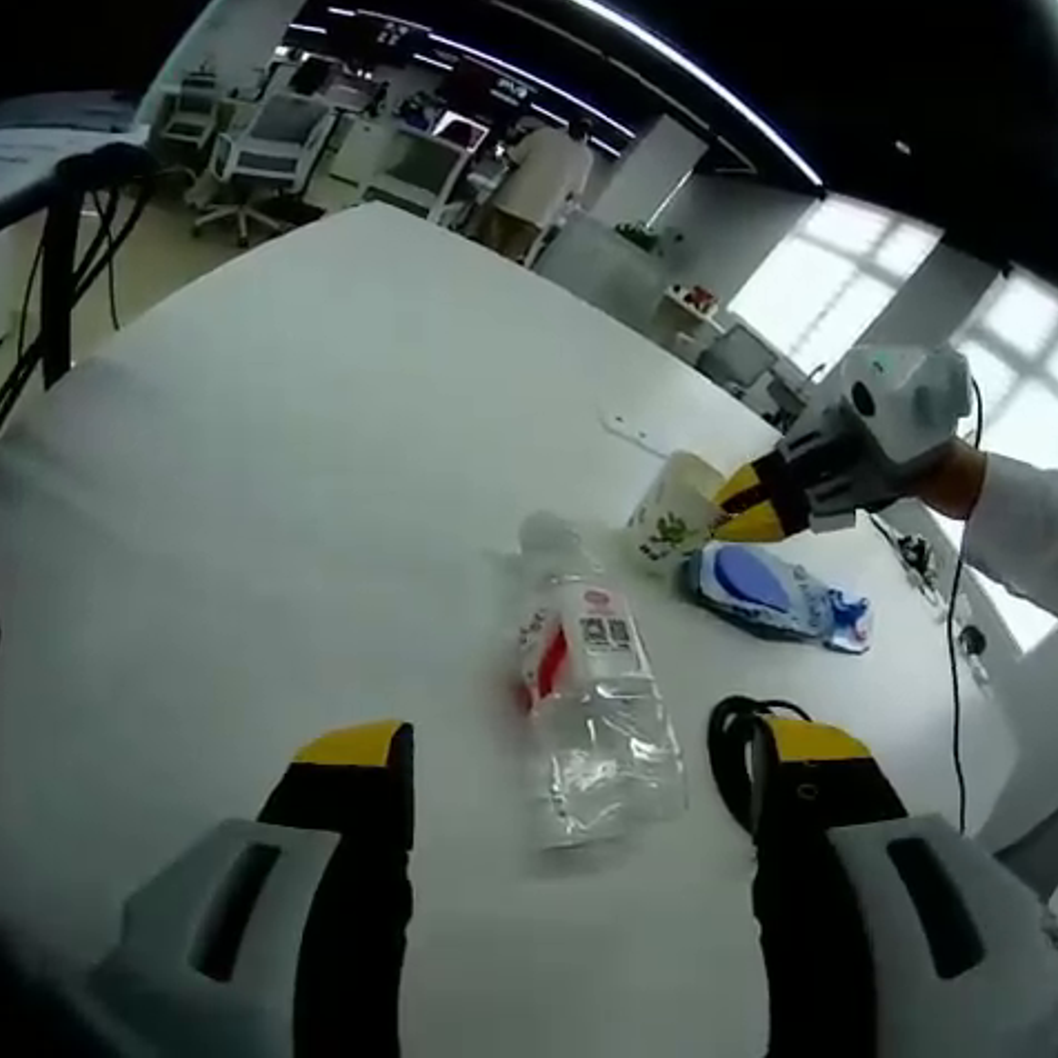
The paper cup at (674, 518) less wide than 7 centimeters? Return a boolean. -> true
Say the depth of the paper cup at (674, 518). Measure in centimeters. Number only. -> 32.8
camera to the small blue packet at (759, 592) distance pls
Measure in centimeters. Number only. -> 42.6
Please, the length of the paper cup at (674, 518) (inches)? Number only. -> 3.8
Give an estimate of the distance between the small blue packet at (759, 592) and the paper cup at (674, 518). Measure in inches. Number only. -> 6.3
